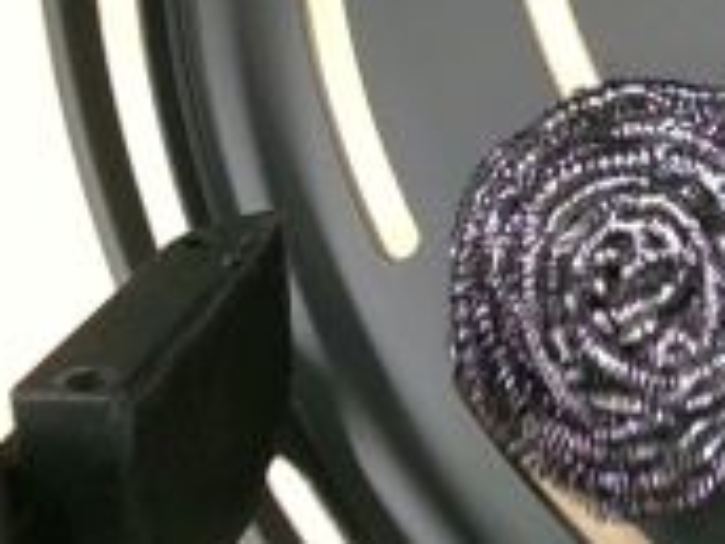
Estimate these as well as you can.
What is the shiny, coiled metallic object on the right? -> A steel wool scourer
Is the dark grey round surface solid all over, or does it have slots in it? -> It has long curved slots in it.
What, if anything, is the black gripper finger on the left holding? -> The gripper finger isn't holding anything.
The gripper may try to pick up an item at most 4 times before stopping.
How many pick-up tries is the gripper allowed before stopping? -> 4 tries
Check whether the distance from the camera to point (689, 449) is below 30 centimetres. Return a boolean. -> True
